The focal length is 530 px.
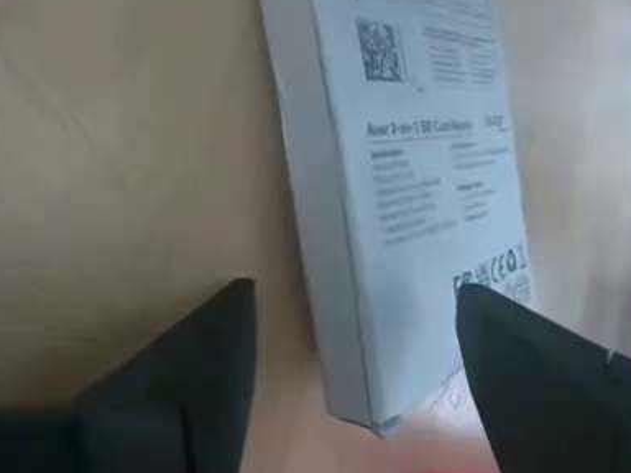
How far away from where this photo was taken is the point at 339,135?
92 millimetres

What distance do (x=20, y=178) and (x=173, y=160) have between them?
2.3 centimetres

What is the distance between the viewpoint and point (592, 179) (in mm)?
236

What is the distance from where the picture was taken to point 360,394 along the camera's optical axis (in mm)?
100

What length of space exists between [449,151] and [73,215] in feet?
0.26

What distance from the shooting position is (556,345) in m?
0.08

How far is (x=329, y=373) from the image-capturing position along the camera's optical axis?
0.337 ft

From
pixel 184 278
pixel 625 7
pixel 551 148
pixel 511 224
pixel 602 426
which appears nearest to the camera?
pixel 602 426

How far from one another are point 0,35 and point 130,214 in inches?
1.14

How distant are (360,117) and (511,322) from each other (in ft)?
0.14

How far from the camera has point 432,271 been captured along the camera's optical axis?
0.11 metres

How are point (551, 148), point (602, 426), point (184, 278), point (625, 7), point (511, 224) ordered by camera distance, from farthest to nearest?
point (625, 7)
point (551, 148)
point (511, 224)
point (184, 278)
point (602, 426)

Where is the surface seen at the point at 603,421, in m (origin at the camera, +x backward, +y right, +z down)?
(-0.066, 0.035, 0.022)

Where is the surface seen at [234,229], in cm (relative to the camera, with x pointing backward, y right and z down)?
(-9.5, -1.4, -0.1)

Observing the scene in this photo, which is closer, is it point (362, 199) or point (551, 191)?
point (362, 199)

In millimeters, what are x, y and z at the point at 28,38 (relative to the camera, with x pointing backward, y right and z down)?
(-68, -37, -26)

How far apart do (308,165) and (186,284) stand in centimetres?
3.0

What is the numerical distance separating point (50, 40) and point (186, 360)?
0.05 meters

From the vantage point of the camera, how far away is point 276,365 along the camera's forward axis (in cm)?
10.4

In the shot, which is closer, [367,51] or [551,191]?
[367,51]

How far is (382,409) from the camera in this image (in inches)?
3.97

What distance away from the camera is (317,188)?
0.313 ft

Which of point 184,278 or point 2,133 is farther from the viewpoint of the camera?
point 184,278
